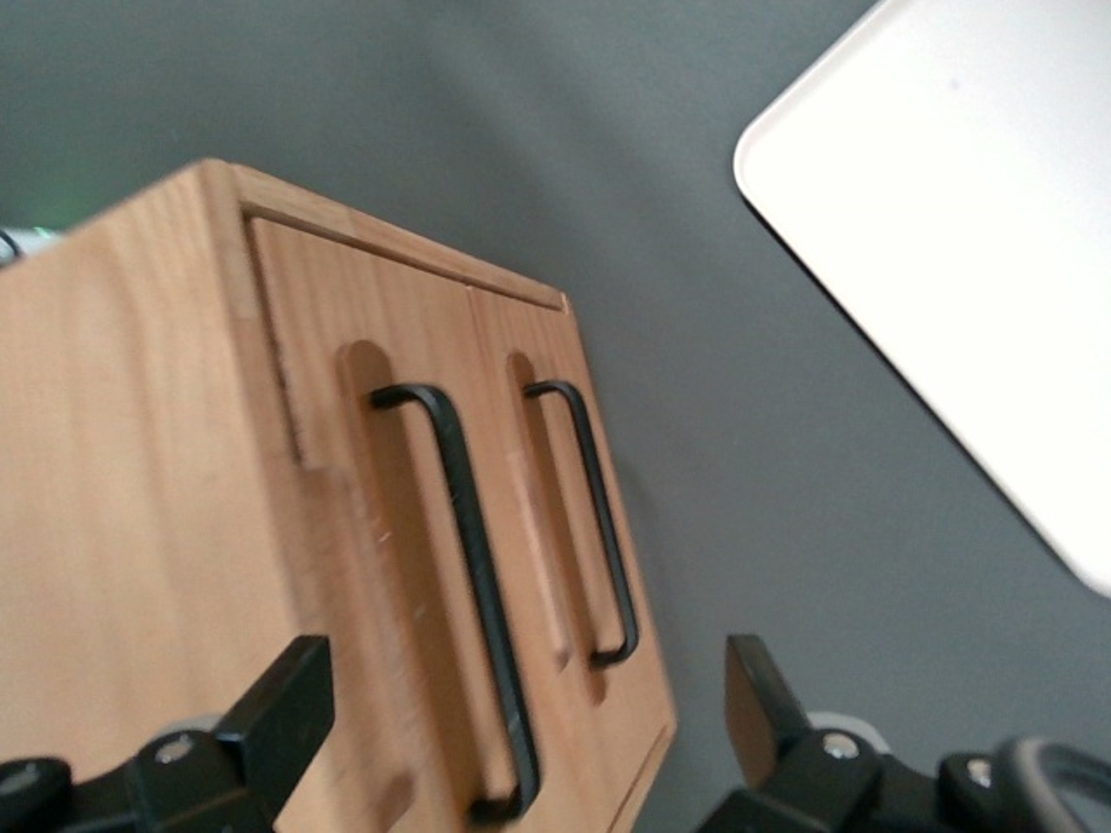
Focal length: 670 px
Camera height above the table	48.2 centimetres
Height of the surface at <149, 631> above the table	33.0 centimetres
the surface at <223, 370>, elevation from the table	33.0 centimetres
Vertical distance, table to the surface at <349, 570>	30.6 centimetres
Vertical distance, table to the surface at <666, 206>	0.0 centimetres
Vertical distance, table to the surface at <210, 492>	33.0 centimetres
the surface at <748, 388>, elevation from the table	0.0 centimetres
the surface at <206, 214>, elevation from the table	33.0 centimetres
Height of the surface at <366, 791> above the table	32.2 centimetres
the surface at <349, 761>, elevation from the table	32.5 centimetres
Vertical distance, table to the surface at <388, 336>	25.2 centimetres
